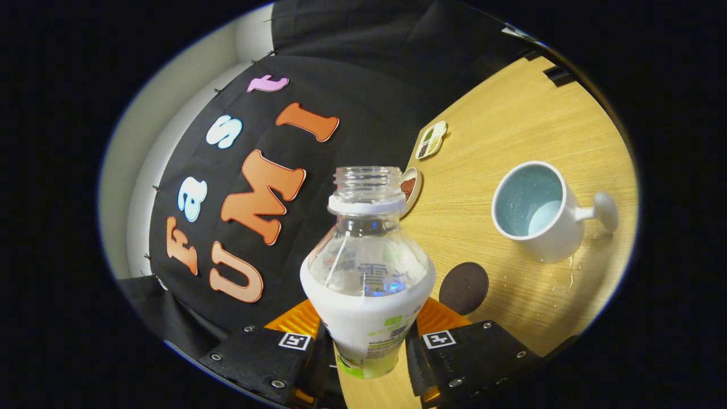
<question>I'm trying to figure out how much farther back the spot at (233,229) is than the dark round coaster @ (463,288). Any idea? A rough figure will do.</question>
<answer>33 cm</answer>
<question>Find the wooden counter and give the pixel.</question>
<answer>(511,142)</answer>
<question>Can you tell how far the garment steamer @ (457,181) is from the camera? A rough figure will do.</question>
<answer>not in frame</answer>
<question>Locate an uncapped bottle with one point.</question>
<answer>(368,267)</answer>
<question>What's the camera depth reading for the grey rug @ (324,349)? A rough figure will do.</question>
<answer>no grey rug in this image</answer>
